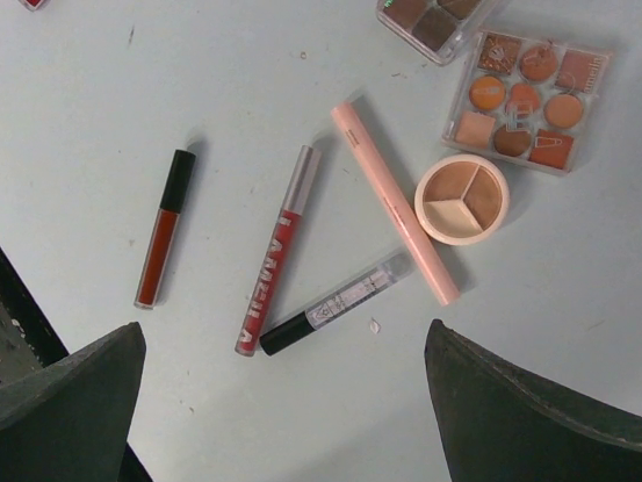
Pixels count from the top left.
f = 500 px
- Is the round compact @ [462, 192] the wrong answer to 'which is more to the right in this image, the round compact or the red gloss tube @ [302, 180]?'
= no
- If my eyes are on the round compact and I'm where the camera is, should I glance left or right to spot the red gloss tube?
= left
